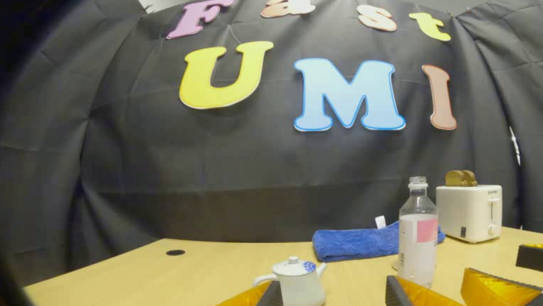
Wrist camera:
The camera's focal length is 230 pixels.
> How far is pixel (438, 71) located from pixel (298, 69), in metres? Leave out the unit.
0.57
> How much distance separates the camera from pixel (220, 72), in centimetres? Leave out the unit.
82
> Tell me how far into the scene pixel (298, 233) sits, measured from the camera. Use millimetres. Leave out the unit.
654
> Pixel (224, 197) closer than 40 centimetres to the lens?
nope
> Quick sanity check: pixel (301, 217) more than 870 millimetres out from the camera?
nope
